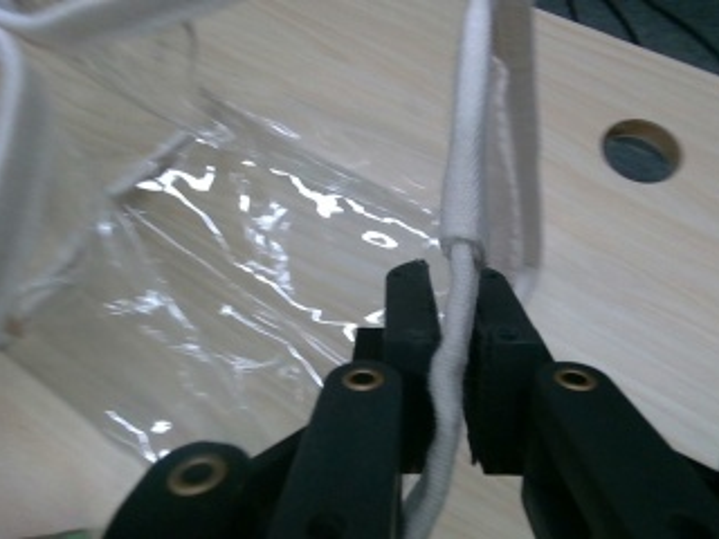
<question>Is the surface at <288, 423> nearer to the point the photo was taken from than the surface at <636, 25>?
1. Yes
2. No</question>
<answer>1</answer>
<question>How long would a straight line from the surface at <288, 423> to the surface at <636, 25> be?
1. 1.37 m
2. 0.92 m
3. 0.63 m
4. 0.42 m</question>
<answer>1</answer>
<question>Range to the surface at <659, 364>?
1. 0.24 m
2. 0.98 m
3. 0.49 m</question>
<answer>1</answer>
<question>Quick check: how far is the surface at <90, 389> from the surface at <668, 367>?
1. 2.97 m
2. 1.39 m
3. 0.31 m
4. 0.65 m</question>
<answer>3</answer>
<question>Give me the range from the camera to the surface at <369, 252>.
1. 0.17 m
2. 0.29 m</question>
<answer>2</answer>
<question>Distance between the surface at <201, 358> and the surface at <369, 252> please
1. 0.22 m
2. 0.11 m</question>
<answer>2</answer>
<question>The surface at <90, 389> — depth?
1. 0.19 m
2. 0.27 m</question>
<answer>2</answer>
